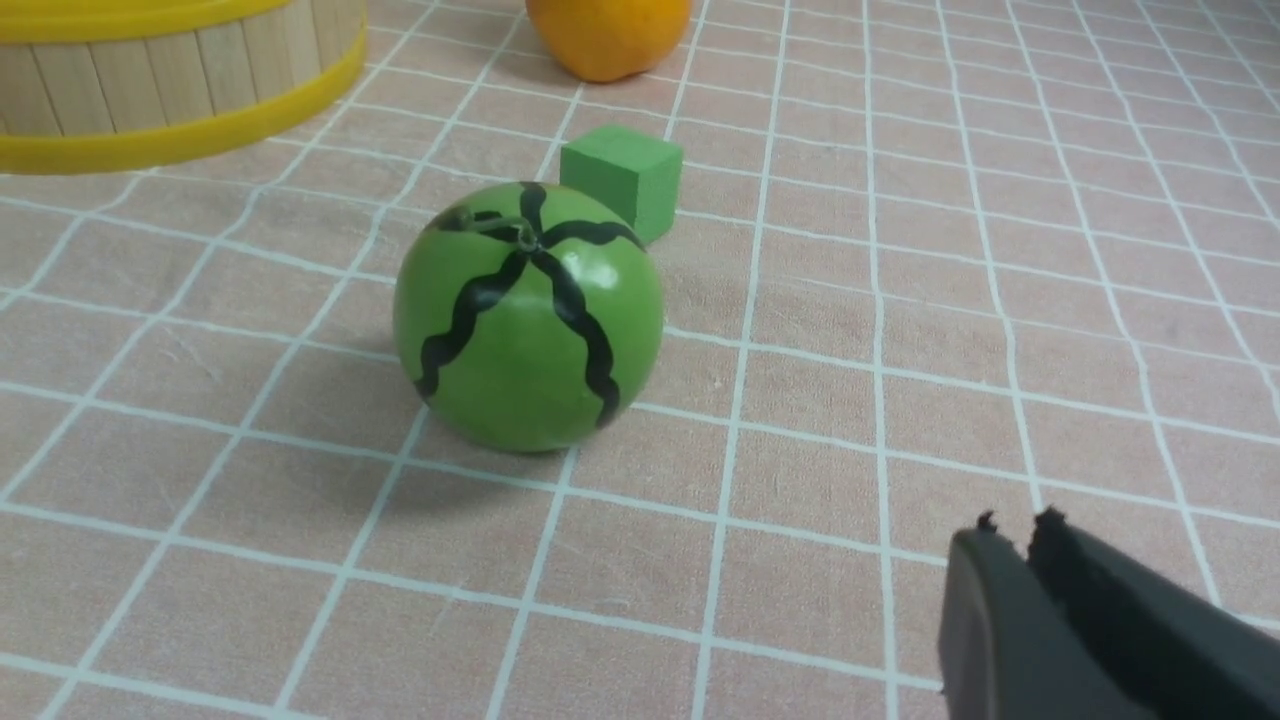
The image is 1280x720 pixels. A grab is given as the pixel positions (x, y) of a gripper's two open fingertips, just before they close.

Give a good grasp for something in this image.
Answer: [[365, 318], [683, 311]]

